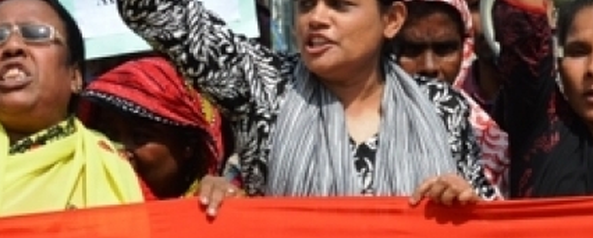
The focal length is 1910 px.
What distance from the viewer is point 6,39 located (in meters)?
4.14

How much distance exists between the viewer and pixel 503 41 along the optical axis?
402 centimetres

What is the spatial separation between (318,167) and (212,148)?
82 cm

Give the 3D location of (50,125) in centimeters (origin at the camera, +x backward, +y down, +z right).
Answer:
(-417, 2, -53)

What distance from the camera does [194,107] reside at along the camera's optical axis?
187 inches

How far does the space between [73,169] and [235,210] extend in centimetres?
38

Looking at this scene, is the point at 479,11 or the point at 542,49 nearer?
the point at 542,49

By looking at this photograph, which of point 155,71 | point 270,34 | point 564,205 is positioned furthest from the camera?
point 270,34

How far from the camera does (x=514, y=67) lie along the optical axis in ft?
13.3

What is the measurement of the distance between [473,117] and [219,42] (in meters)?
0.70

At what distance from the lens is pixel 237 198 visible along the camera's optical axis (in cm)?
401

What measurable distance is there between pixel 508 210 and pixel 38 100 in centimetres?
103

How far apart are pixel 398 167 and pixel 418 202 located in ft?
0.35

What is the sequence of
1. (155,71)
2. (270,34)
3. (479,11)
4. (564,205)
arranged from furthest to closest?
1. (270,34)
2. (479,11)
3. (155,71)
4. (564,205)

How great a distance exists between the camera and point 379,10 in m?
4.16

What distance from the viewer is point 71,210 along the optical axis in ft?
13.0

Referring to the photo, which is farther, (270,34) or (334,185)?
(270,34)

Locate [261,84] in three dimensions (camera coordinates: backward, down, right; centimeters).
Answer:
(-410, -7, -8)

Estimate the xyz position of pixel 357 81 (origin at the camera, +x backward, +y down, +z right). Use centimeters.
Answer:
(-412, -8, 13)

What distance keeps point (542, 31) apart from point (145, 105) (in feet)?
3.78

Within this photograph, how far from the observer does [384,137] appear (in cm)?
404

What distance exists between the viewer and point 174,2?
4085mm

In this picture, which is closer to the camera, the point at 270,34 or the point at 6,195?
the point at 6,195
